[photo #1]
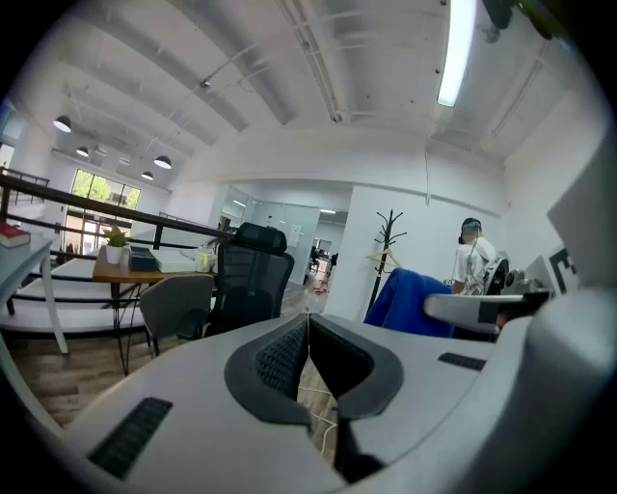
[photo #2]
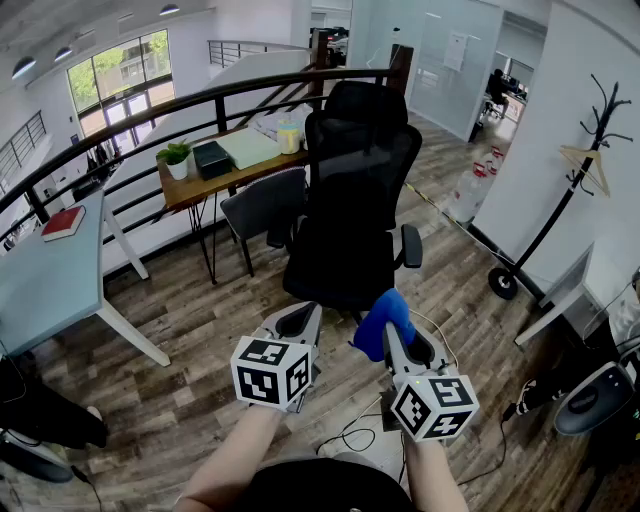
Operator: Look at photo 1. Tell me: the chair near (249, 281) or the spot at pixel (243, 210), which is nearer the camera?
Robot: the chair near (249, 281)
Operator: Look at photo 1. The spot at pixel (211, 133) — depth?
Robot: 3.19 metres
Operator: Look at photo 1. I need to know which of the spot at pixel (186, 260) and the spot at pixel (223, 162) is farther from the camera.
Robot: the spot at pixel (223, 162)
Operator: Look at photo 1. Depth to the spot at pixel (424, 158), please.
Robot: 1.56 metres
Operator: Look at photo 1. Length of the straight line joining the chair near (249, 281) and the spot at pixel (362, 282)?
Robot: 1.40 metres
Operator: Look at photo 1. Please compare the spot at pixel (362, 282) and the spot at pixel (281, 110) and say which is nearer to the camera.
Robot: the spot at pixel (362, 282)
